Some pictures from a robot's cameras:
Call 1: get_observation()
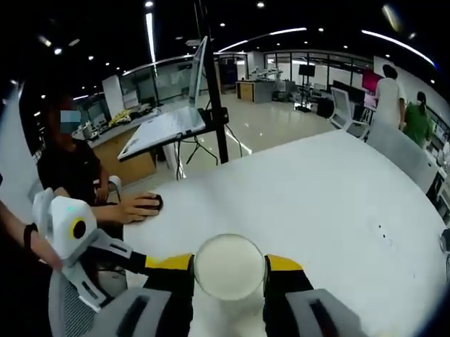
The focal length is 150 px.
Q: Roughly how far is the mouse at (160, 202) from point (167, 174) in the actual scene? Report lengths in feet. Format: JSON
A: {"result_ft": 5}
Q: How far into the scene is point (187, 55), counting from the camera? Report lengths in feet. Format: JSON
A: {"result_ft": 14}
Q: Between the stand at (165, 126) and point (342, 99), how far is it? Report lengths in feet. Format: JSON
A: {"result_ft": 6}
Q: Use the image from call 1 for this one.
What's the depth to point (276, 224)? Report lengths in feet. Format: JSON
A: {"result_ft": 1}
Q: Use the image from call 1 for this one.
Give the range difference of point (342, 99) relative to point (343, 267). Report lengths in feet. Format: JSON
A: {"result_ft": 3}
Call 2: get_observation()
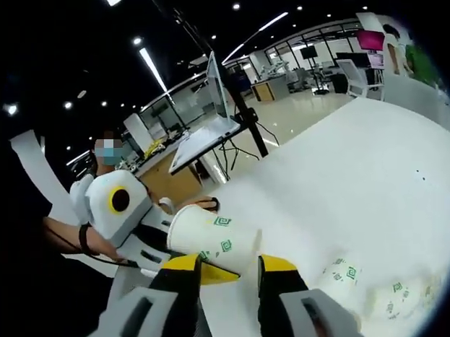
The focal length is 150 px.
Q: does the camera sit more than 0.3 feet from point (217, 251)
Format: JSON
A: {"result": true}
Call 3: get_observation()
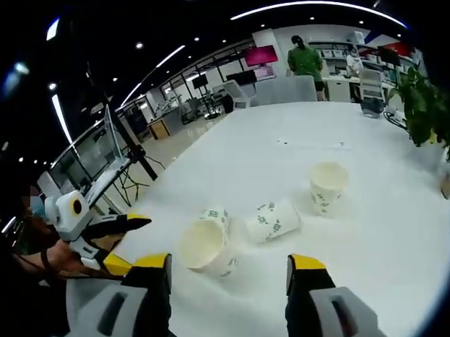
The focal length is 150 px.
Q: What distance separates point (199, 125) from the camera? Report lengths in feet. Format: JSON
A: {"result_ft": 14}
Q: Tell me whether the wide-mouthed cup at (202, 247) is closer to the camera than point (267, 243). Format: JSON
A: {"result": true}
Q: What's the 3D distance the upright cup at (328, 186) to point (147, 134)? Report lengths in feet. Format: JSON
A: {"result_ft": 21}
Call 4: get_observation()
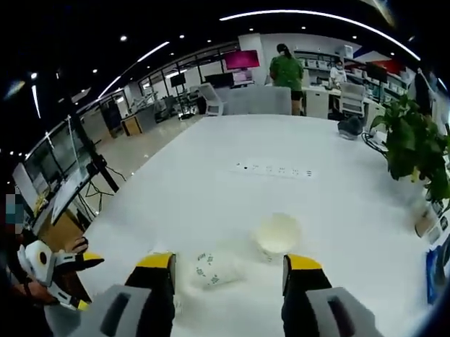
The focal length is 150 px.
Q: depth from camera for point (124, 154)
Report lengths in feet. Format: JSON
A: {"result_ft": 11}
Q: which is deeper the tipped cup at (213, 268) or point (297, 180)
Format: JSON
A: {"result": "point (297, 180)"}
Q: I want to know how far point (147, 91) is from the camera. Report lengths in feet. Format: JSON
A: {"result_ft": 16}
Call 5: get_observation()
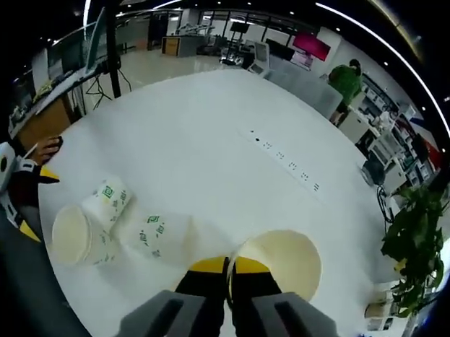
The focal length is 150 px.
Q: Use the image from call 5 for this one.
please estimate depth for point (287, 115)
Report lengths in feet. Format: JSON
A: {"result_ft": 2}
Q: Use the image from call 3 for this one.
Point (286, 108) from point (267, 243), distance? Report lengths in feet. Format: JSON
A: {"result_ft": 3}
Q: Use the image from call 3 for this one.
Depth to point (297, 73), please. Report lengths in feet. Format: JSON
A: {"result_ft": 6}
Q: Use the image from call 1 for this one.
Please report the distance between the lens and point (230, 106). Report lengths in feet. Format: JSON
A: {"result_ft": 14}
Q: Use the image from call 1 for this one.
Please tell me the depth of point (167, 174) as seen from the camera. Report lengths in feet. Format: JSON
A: {"result_ft": 6}
